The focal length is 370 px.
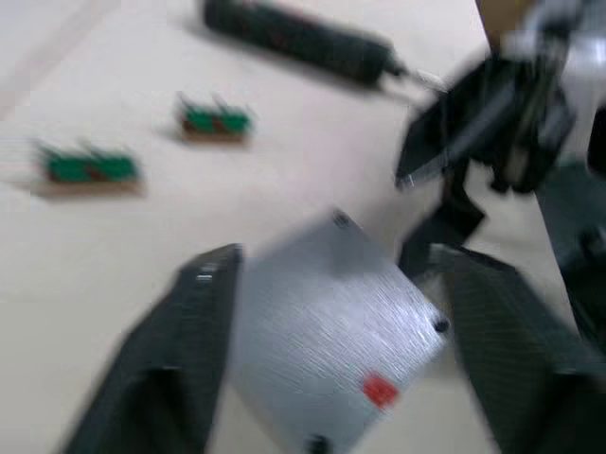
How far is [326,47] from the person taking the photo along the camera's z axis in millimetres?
298

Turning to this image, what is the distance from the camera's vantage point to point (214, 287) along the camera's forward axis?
75 millimetres

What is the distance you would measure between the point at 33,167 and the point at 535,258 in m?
0.33

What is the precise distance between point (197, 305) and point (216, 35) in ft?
1.05

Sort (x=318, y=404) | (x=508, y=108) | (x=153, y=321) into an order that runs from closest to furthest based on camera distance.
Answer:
(x=153, y=321)
(x=318, y=404)
(x=508, y=108)

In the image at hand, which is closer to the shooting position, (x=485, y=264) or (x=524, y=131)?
(x=485, y=264)

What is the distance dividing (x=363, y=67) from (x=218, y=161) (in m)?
0.15

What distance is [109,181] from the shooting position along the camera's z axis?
0.21 metres

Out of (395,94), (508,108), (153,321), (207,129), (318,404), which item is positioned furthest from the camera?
(395,94)

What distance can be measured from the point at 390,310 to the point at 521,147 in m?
0.09

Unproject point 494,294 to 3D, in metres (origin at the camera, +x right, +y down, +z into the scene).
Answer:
(0.037, 0.013, 0.071)

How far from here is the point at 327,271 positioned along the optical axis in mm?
153

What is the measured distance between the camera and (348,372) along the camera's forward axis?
0.13m

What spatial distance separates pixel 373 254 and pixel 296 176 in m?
0.11

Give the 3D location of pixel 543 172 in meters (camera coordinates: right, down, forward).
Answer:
(0.105, -0.023, 0.160)

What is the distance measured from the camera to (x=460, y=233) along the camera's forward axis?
0.668 ft

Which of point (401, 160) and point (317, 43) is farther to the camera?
point (317, 43)

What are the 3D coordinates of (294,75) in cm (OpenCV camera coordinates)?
(-0.8, -12.8, 31.8)

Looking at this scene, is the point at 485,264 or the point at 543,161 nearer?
the point at 485,264

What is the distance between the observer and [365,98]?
1.066 ft

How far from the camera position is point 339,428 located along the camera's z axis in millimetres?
122

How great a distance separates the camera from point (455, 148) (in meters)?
0.16

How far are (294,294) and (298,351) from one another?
2.2cm
